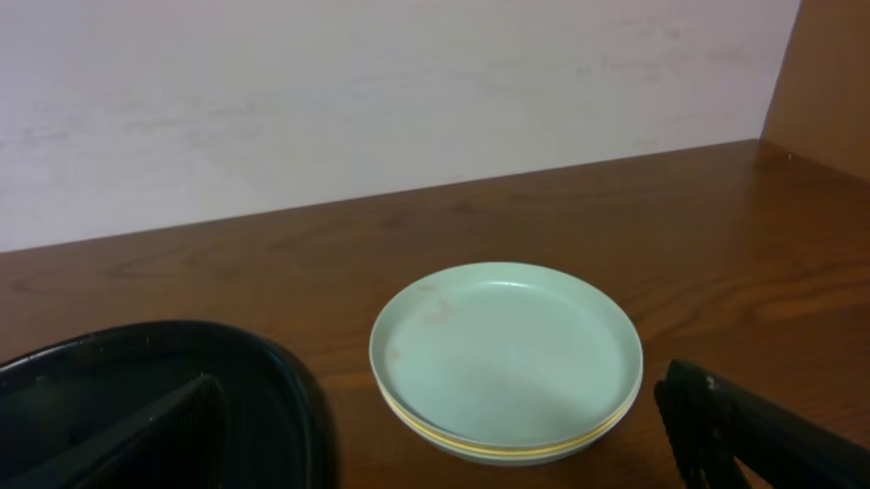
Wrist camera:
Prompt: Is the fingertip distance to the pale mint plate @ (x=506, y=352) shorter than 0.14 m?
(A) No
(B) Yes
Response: A

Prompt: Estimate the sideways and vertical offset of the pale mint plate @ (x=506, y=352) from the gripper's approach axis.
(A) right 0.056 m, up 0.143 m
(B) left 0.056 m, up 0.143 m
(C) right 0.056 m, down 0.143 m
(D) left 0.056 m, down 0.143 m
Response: C

